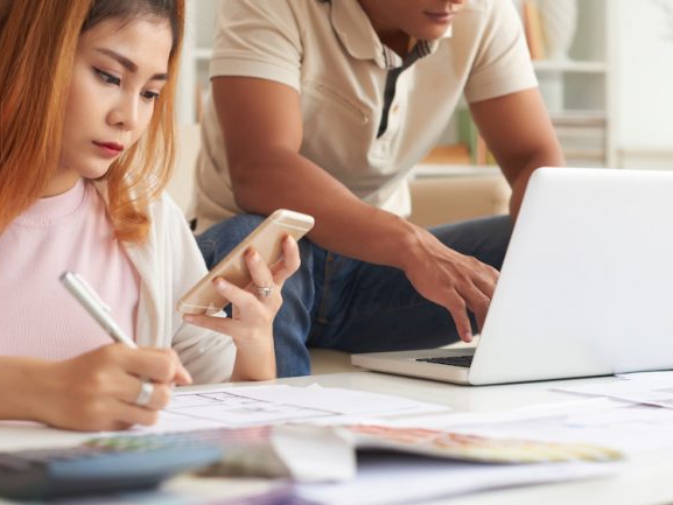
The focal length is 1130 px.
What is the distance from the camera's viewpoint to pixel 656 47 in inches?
158

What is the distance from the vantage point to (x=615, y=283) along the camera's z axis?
1.15 m

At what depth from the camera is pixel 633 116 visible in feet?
13.1

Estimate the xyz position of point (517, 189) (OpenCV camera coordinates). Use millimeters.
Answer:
(302, -105, 1896)

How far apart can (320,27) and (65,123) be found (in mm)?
664

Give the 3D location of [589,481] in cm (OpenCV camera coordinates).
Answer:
(14, 13, 65)

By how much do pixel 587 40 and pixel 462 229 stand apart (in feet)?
7.71

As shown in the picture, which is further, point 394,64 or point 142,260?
point 394,64

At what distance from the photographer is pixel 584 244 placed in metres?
1.10

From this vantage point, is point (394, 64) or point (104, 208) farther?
point (394, 64)

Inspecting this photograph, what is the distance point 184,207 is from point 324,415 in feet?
4.78

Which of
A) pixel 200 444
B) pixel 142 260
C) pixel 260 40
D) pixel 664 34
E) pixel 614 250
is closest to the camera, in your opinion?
pixel 200 444

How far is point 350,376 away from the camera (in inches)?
50.3

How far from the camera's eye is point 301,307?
1.68 meters

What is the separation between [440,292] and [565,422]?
0.50 m

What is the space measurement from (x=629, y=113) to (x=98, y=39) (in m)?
3.07

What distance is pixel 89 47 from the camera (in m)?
1.24

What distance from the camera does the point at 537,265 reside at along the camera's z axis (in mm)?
1085

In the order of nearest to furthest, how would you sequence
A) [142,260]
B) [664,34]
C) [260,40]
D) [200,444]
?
[200,444]
[142,260]
[260,40]
[664,34]

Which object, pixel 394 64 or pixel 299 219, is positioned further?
pixel 394 64

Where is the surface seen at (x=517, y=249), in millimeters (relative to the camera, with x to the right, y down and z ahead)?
(169, -3, 1063)

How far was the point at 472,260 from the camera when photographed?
136 cm

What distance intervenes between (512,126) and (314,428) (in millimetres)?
1348
